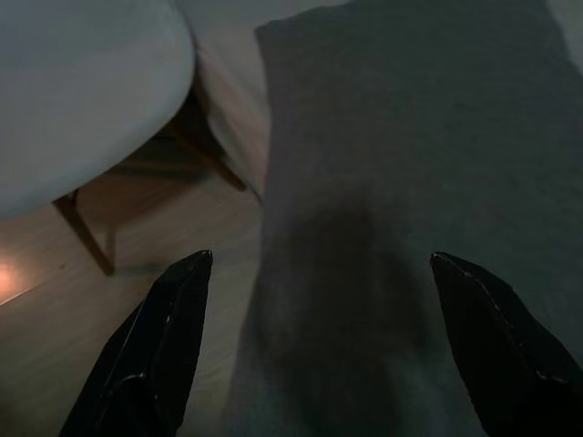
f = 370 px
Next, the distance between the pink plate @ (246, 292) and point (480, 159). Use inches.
Not visible
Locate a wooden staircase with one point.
Can't see any wooden staircase
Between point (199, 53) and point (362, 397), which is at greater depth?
Point (199, 53)
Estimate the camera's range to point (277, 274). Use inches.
Around 8.0 in
